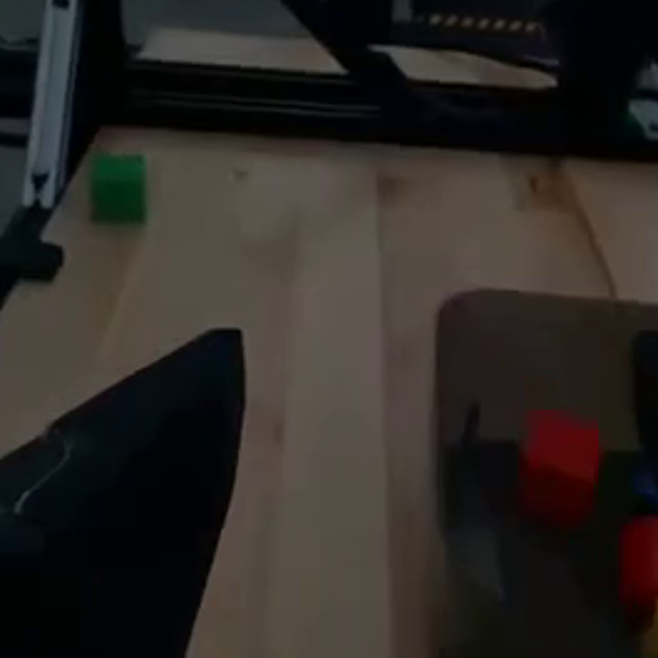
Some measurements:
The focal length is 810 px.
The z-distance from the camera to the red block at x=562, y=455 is 12.4in.
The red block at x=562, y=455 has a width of 1.1in.
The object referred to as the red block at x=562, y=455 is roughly 1.7in long.
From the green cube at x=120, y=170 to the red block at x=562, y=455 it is 11.8in.
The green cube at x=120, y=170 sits 18.7in from the camera.
